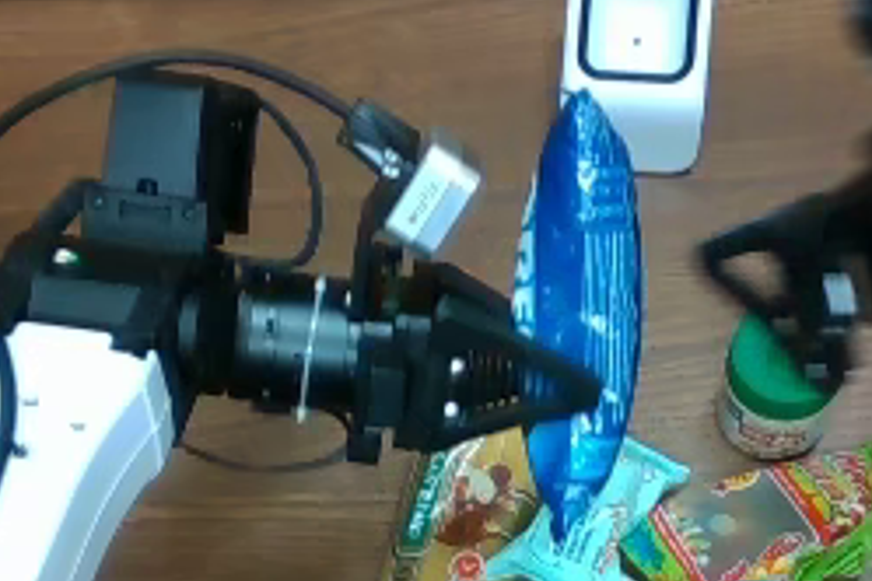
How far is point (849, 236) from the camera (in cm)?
52.6
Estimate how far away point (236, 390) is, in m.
0.662
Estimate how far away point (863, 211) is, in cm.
51.5
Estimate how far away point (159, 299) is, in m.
0.564
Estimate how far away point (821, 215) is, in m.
0.518
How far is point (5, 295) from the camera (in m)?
0.565
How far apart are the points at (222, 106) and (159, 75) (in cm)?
3.0
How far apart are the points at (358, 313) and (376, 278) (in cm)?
4.4
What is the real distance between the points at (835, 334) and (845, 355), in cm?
1.7
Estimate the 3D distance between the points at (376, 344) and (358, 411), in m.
0.029
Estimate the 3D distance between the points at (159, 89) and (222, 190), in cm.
4.8
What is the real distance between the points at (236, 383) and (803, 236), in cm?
25.2
